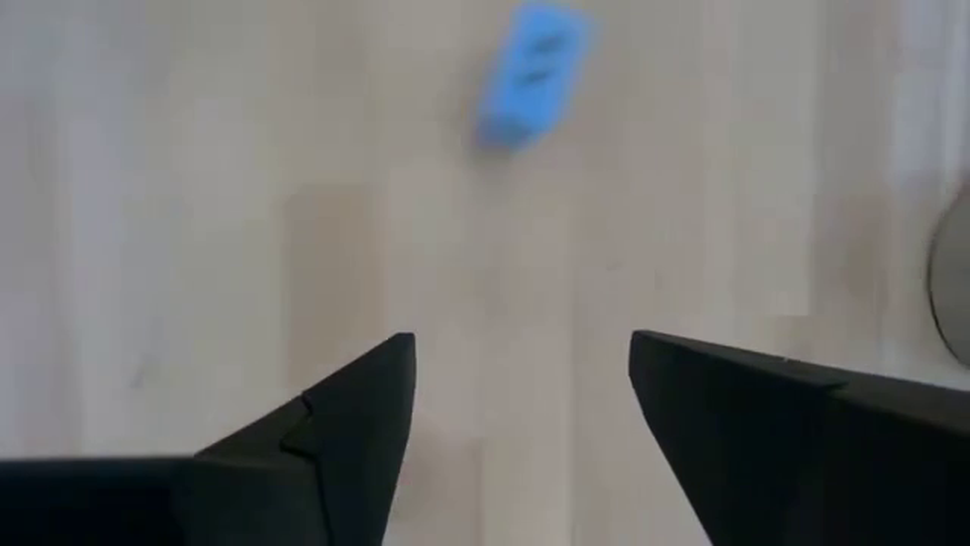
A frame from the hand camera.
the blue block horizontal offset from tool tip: 0.4 inches to the right.
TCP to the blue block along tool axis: 4.2 inches.
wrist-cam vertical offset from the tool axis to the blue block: 2.4 inches up.
